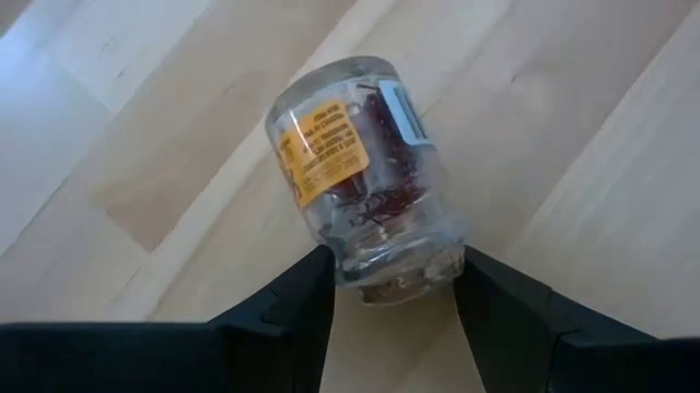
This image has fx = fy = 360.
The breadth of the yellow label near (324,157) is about 0.9 inches.
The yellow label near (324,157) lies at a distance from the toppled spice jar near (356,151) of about 0.3 inches.
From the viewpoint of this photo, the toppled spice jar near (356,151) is 3.6 inches away.
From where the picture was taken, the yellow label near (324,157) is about 3.7 inches away.
